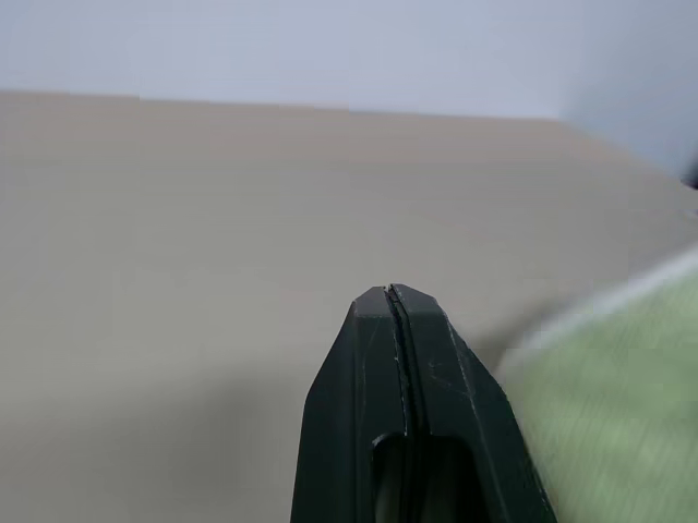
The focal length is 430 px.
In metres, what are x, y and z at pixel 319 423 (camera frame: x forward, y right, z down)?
(0.062, -0.004, 0.023)

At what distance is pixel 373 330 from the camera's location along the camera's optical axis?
74mm

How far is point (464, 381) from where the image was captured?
65 millimetres

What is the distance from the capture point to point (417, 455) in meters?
0.060

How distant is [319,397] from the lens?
6.6 cm

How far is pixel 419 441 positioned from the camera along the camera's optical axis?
0.059m

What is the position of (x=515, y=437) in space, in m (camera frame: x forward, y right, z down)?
(0.059, 0.023, 0.024)

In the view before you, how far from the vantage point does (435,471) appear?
0.198 feet

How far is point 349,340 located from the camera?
0.075m

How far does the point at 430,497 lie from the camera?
0.205ft

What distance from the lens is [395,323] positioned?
0.077m
